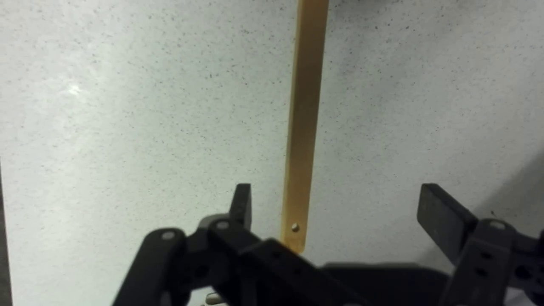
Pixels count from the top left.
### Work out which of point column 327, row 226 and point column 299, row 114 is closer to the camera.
Point column 299, row 114

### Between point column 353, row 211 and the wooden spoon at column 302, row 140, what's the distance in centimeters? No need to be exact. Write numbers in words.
Thirty-one centimetres

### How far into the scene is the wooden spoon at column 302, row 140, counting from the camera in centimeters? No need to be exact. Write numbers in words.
Sixteen centimetres

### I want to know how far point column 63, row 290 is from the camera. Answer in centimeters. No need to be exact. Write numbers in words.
Forty-six centimetres

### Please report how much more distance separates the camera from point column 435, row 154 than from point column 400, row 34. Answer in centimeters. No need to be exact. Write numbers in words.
Eleven centimetres

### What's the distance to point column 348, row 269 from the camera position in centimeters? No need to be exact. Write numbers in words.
Ten centimetres

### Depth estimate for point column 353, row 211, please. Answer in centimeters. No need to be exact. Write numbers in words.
Forty-four centimetres

